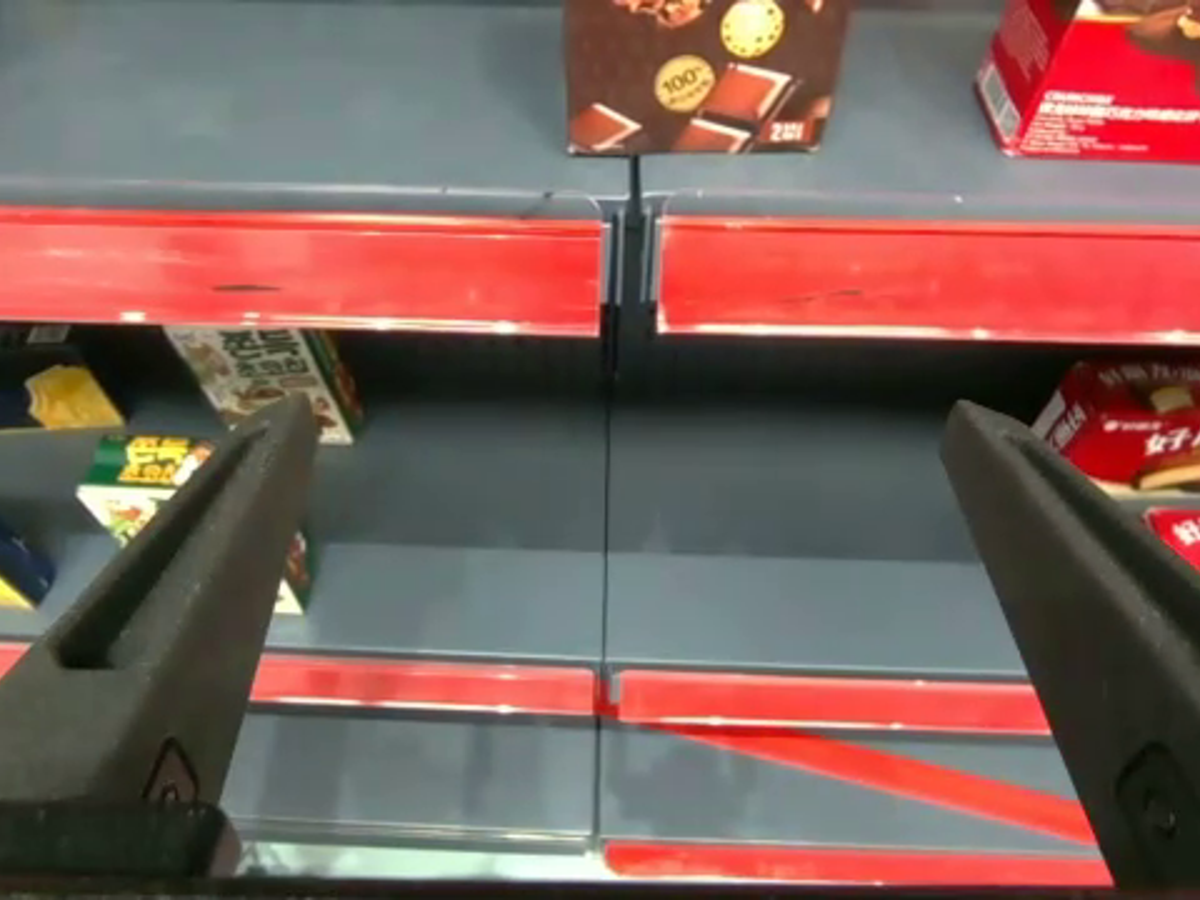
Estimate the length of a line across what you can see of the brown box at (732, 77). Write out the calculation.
Real span ≈ 9.1 cm
Opposite edges: (568, 77), (836, 77)
Apparent span = 836 - 568 = 268 px
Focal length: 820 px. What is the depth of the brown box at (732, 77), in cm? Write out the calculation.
Distance = focal length · real span / apparent span = 820 · 9.1 / 268 = 27.8 cm
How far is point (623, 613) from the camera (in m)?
0.65
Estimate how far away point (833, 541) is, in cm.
68.4
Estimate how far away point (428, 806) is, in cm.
91.2
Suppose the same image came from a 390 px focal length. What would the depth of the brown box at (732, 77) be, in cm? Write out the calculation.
Distance = focal length · real span / apparent span = 390 · 9.1 / 268 = 13.2 cm
